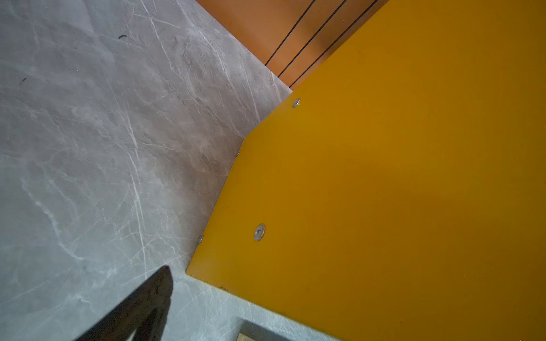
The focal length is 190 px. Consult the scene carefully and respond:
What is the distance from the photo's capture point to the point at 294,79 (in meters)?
0.44

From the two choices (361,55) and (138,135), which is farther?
(138,135)

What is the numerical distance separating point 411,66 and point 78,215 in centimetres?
28.0

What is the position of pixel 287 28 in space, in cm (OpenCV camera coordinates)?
(4.0, -24.6, 36.3)

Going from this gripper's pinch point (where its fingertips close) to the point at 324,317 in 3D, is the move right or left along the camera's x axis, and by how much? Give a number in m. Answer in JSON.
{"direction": "right", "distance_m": 0.021}

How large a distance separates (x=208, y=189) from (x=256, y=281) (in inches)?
6.80

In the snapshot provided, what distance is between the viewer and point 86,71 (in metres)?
0.22

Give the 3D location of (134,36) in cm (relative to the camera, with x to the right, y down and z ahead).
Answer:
(-18.2, -17.0, 26.5)

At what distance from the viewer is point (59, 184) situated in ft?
0.59

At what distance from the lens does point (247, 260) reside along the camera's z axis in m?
0.13

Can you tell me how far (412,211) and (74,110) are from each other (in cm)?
29.7

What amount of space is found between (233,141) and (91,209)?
0.18 meters

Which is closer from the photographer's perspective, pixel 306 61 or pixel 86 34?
pixel 86 34

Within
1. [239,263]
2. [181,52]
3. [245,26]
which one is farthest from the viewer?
[245,26]

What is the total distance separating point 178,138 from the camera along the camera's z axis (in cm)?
25.8

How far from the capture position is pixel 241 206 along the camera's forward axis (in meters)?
0.18

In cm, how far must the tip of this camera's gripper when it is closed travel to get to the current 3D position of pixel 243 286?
2.9

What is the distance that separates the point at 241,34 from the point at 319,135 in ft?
1.17

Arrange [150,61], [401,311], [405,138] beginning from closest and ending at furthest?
[401,311] → [405,138] → [150,61]

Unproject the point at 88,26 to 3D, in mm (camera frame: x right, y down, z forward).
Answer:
(-219, -164, 236)

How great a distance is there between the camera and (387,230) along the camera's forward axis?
6.5cm

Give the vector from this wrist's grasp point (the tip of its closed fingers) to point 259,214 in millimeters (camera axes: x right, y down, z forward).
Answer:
(-5, -18, 50)

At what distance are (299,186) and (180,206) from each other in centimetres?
17.4

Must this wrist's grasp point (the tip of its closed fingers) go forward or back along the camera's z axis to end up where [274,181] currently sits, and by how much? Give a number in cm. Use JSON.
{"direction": "forward", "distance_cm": 5.8}

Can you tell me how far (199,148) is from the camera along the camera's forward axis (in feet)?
0.89

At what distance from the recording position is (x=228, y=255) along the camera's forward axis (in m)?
0.15

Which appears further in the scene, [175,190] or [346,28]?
[346,28]
